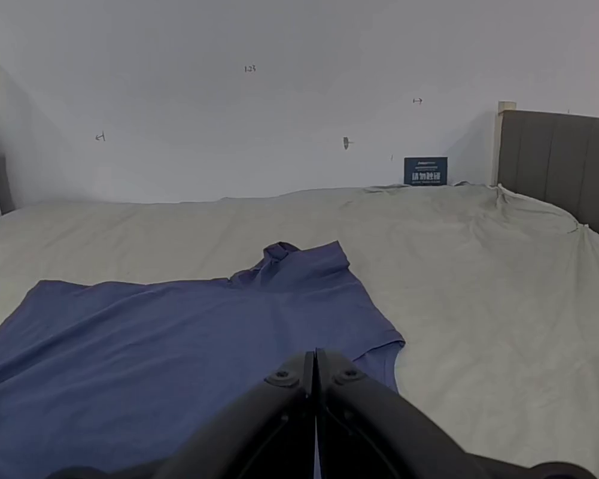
What's the camera depth reading for the spot at pixel (161,55)?
a. 209 centimetres
b. 108 centimetres
b
Say which is more distant from the camera: the spot at pixel (209,367) or the spot at pixel (187,421).
a. the spot at pixel (209,367)
b. the spot at pixel (187,421)
a
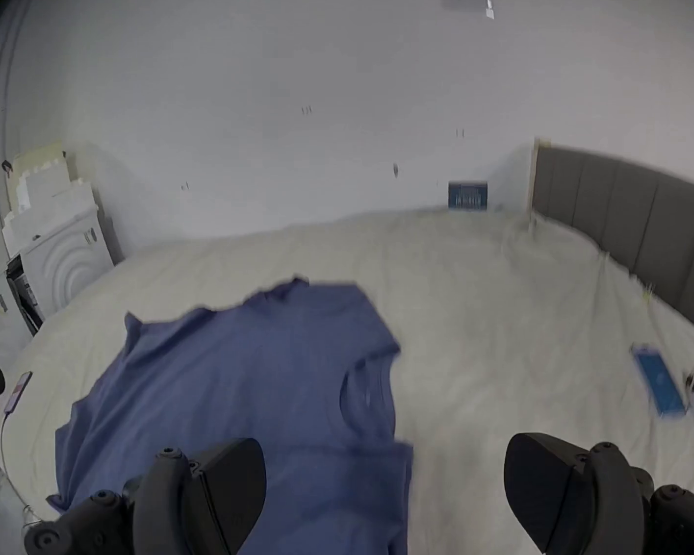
What's the camera depth reading for the spot at pixel (225,513)?
a. 3 centimetres
b. 2 centimetres
c. 6 centimetres
c
Say which is more distant from the camera: the spot at pixel (223,198) or the spot at pixel (227,517).
a. the spot at pixel (227,517)
b. the spot at pixel (223,198)
b
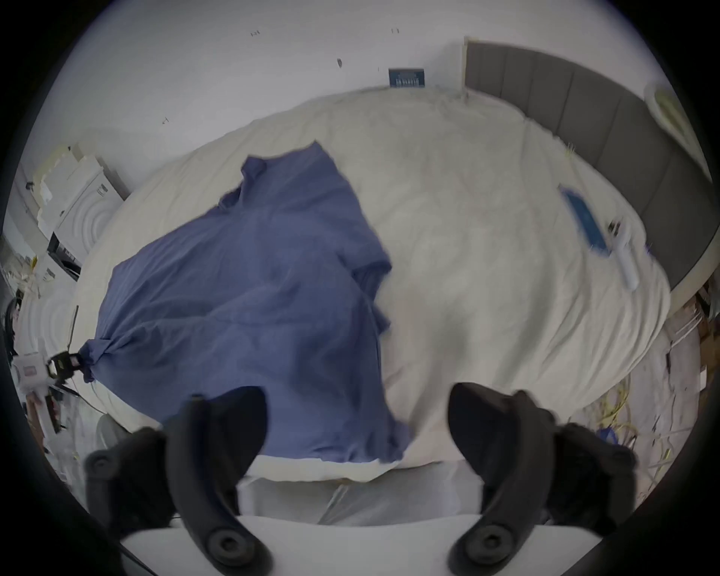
What's the camera depth reading for the spot at pixel (490,396)?
a. 8 centimetres
b. 5 centimetres
a
Say which is more distant from the camera: the spot at pixel (443,270) or the spot at pixel (465,340).
a. the spot at pixel (465,340)
b. the spot at pixel (443,270)
b
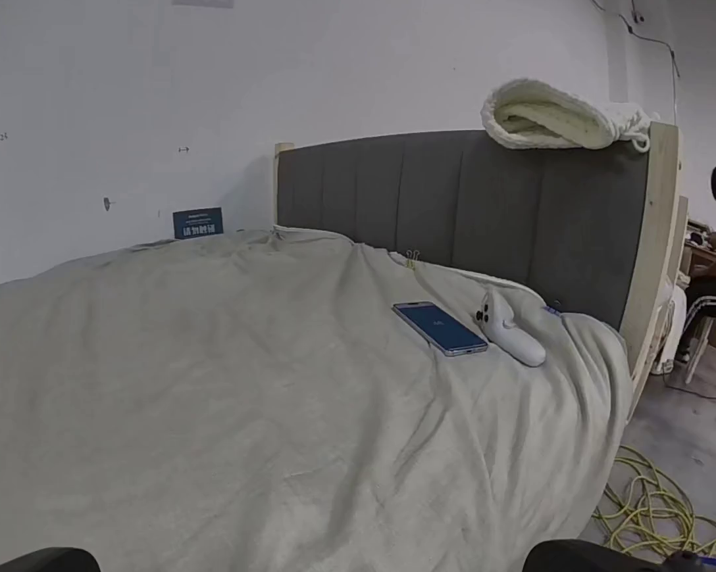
What's the camera depth reading for the spot at pixel (638,329)?
a. 44 centimetres
b. 124 centimetres
c. 74 centimetres
a
Say which is more distant from the camera: the spot at pixel (91,493) or the spot at pixel (430,379).
a. the spot at pixel (91,493)
b. the spot at pixel (430,379)
b
